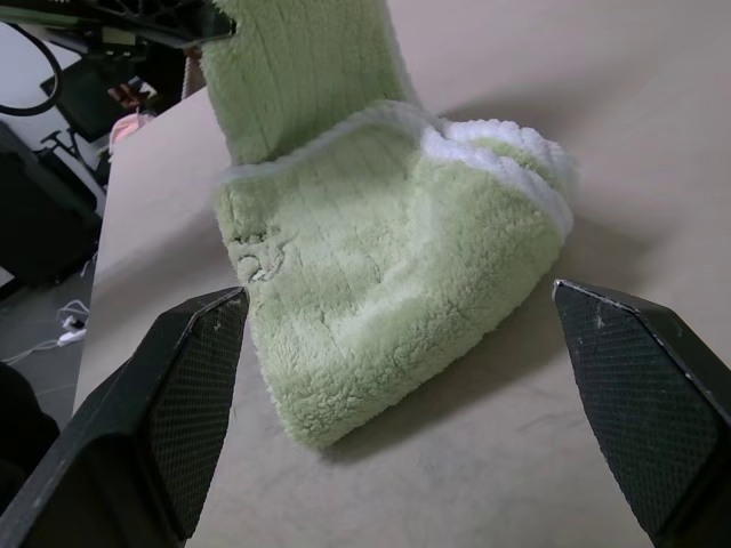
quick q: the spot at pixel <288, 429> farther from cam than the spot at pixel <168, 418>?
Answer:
Yep.
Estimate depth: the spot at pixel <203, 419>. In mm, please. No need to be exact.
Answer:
Around 73 millimeters.
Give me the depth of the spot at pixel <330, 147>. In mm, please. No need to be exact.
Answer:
Around 240 millimeters.
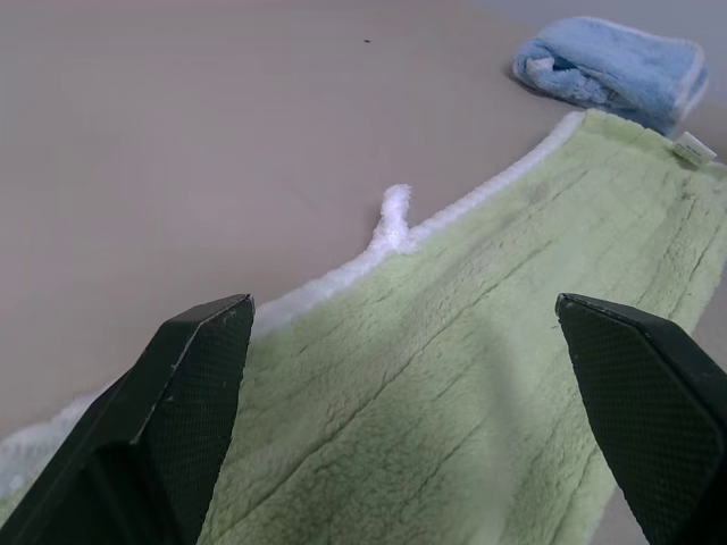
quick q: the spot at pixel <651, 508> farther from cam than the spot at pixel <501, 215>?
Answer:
Nope.
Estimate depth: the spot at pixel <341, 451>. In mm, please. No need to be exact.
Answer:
Around 108 millimeters.
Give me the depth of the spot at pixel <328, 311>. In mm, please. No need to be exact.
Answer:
Around 144 millimeters.
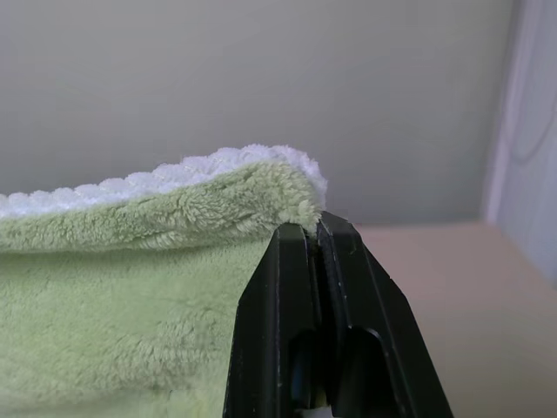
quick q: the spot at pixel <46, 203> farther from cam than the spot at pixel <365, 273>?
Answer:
Yep.
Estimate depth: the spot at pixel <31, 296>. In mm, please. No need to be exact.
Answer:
Around 126 millimeters.
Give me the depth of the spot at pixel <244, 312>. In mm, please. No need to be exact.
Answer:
Around 66 millimeters.
